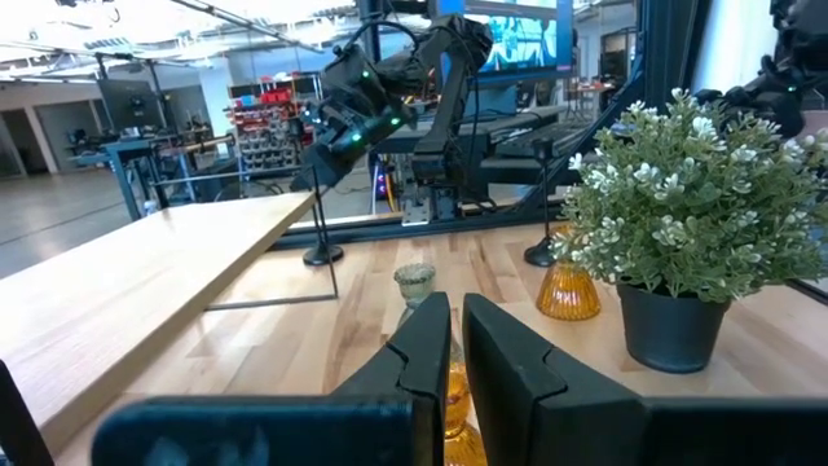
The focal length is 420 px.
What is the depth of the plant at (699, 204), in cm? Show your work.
True size ≈ 13.7 cm
Opposite edges: (682, 294), (719, 106)
Size in the image = sqrt((719 - 682)^2 + (294 - 106)^2) = 192 px
Distance = focal length * true size / size in the image = 420 * 13.7 / 192 = 30.0 cm
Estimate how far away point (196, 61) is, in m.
3.52
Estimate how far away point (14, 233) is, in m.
2.76
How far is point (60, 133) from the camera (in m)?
3.51
